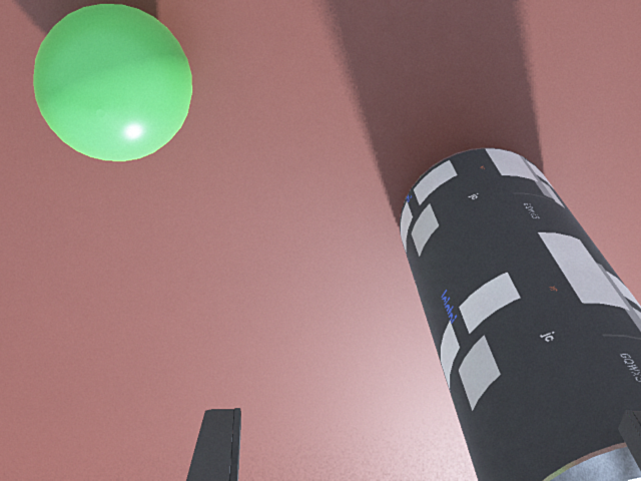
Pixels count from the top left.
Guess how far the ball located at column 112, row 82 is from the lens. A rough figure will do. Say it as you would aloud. One hundred eighty millimetres
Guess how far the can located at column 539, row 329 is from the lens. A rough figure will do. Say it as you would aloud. One hundred sixty-three millimetres
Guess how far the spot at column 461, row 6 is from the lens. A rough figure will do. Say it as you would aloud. Two hundred eighteen millimetres
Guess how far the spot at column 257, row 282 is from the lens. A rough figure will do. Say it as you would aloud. Two hundred sixty-six millimetres
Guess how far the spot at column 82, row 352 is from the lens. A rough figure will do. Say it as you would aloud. Two hundred seventy-seven millimetres
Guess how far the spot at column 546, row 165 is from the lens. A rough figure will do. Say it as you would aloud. Two hundred forty-nine millimetres
